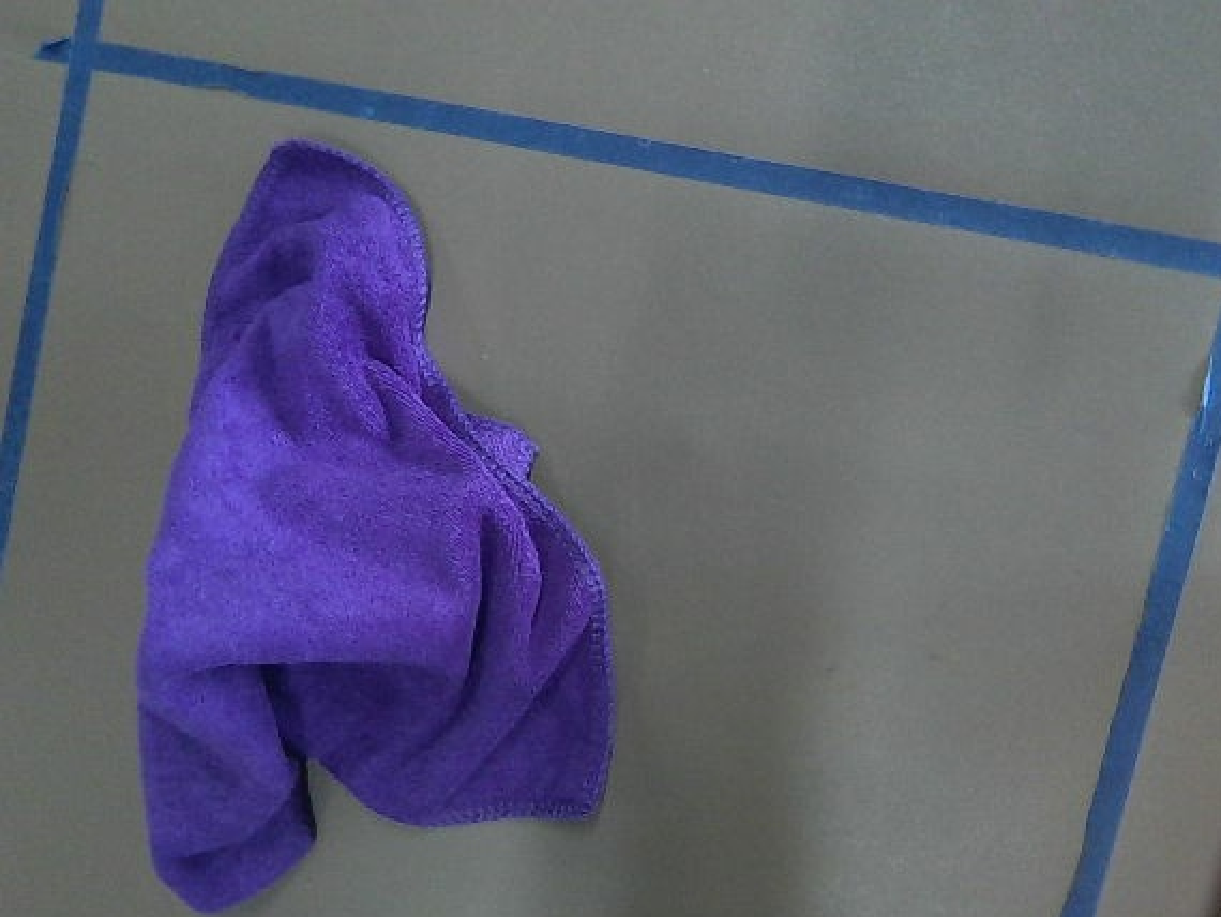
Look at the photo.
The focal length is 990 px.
Width-wise, the purple cloth comes in at 11.2 centimeters.
The actual length of the purple cloth is close to 22.5 centimeters.
Relative to the camera, the purple cloth sits at a depth of 28.3 centimeters.
